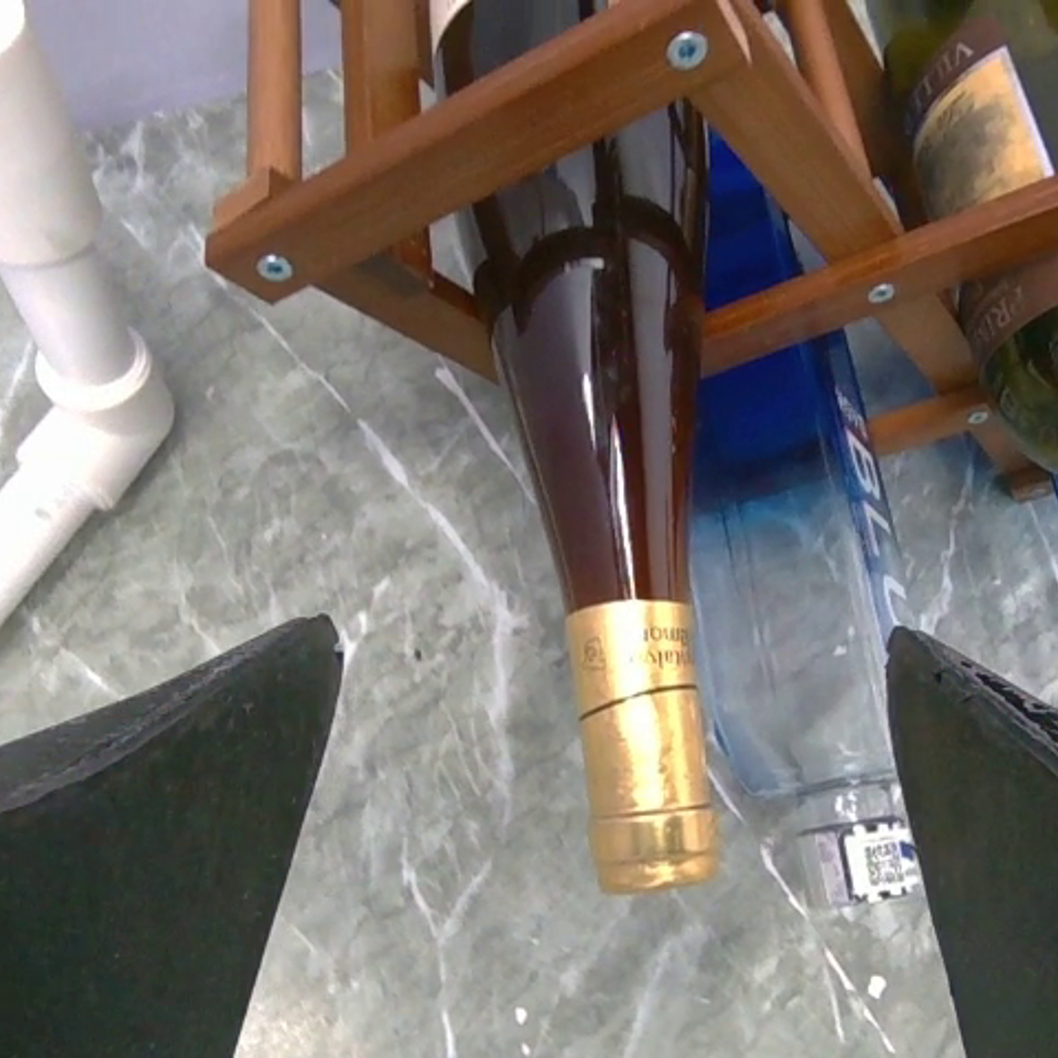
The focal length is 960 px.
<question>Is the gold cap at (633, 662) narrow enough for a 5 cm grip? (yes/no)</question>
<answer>Yes.</answer>
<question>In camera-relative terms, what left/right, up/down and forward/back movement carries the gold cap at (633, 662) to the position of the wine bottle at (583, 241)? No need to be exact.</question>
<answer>1 cm left, 10 cm up, 2 cm forward.</answer>
